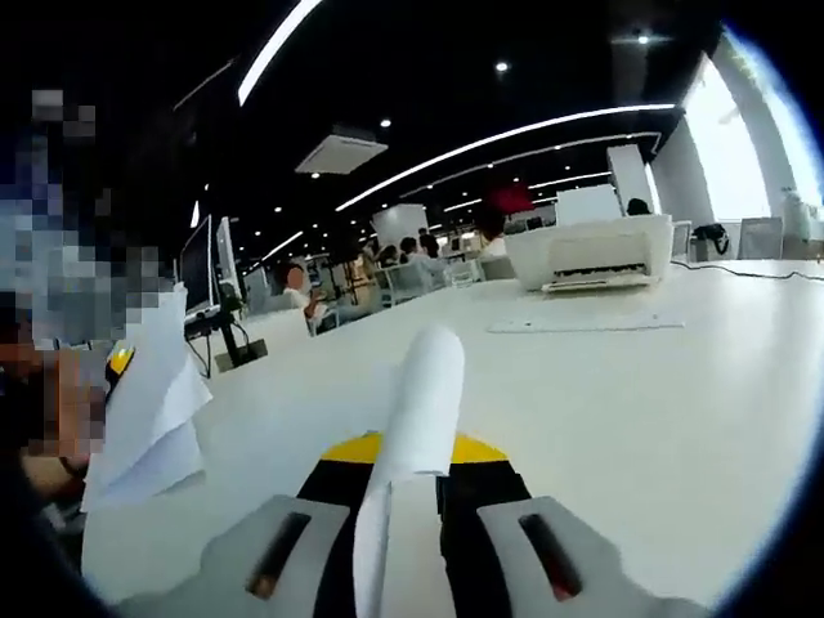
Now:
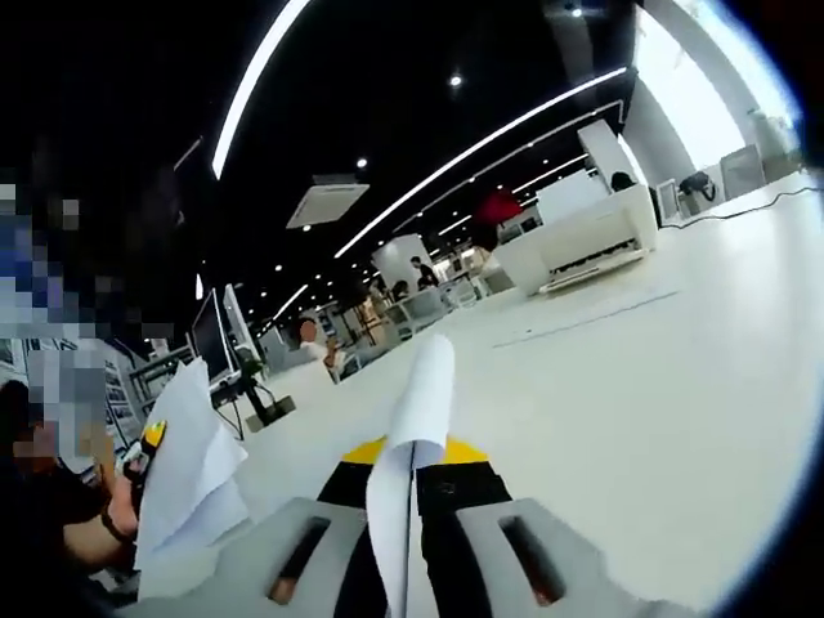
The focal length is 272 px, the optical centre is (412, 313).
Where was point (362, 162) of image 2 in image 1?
[386, 123]
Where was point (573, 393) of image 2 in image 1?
[573, 398]
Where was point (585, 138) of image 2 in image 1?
[612, 157]
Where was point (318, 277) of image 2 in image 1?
[315, 226]
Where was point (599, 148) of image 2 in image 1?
[624, 170]
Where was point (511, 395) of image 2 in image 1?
[506, 386]
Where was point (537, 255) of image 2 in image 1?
[546, 253]
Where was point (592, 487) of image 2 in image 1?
[591, 500]
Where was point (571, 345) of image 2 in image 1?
[571, 350]
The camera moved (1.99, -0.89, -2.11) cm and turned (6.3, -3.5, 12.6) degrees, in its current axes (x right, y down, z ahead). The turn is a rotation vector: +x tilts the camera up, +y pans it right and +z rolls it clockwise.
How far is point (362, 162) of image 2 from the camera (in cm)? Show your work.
Same point in image 1: (386, 123)
Lens distortion: too large to triangulate
Depth ≈ 310.5 cm
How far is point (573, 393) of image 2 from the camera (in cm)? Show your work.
Same point in image 1: (573, 398)
Lens distortion: too large to triangulate
Depth ≈ 18.1 cm
